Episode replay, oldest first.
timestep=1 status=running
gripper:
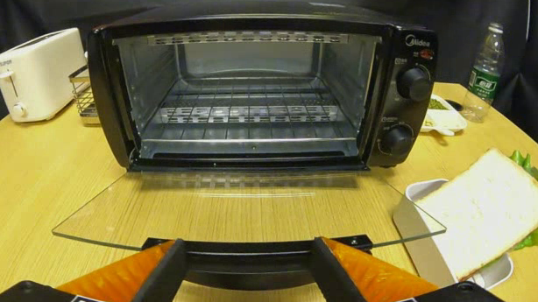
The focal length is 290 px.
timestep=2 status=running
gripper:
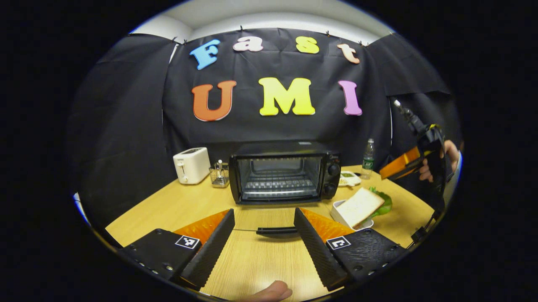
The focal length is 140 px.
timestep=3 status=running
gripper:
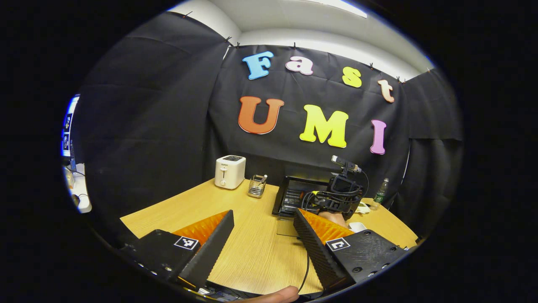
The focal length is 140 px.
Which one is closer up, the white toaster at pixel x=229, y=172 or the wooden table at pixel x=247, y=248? That would be the wooden table.
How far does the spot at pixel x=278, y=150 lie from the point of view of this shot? The camera is 858 mm from the spot at pixel x=278, y=150.
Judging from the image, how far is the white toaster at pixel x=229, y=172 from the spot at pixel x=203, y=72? Best guess: 789 mm.
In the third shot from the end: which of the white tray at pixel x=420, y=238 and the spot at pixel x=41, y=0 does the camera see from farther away Looks like the spot at pixel x=41, y=0.
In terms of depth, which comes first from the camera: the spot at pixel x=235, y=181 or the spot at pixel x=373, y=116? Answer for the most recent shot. The spot at pixel x=235, y=181 sits closer.
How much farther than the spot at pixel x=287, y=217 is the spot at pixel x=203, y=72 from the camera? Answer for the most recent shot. 242 mm more distance.
